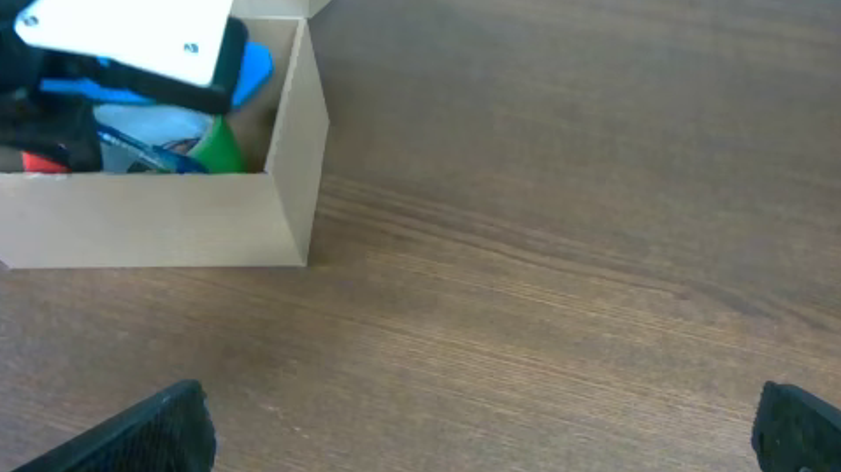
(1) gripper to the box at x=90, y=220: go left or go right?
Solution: Left
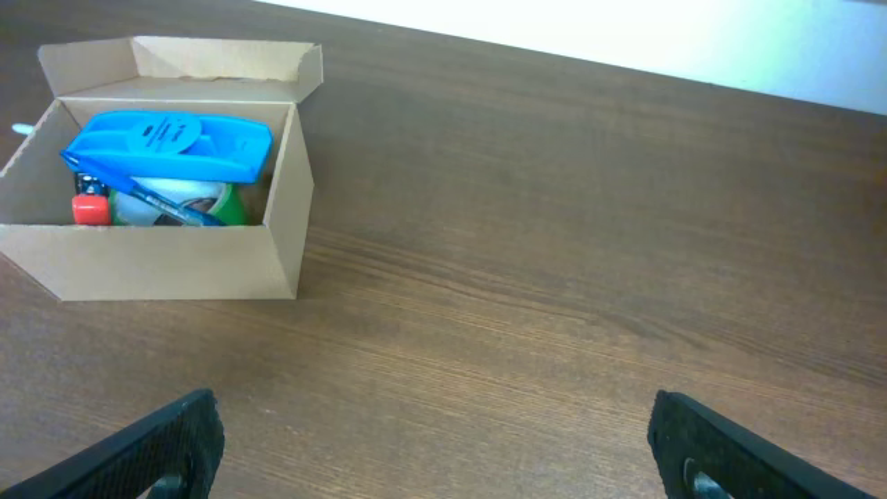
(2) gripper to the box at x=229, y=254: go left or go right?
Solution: Left
